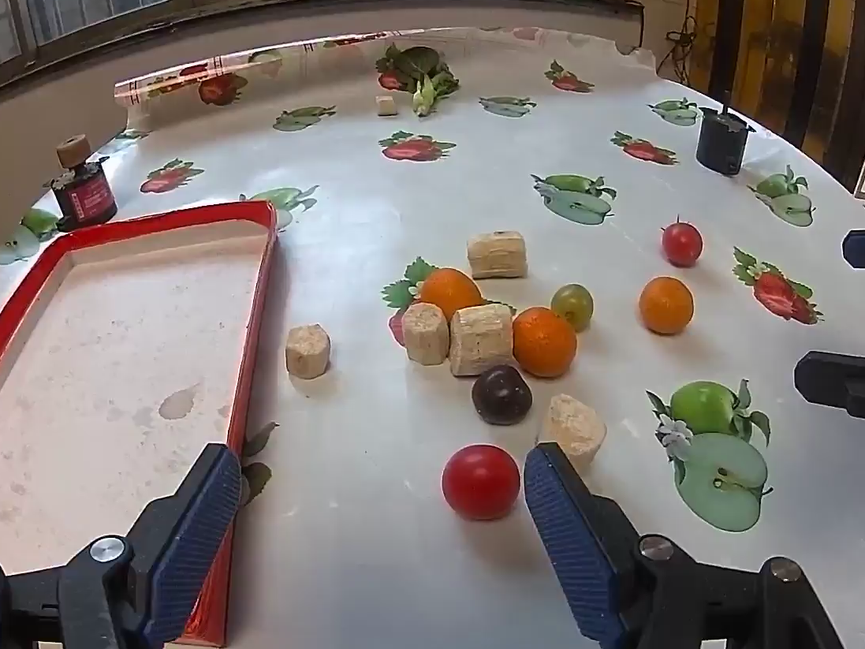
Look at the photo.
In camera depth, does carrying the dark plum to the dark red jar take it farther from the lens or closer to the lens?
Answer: Farther.
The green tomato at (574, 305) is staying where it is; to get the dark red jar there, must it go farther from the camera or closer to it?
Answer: Closer.
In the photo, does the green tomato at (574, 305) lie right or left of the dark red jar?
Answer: Right.
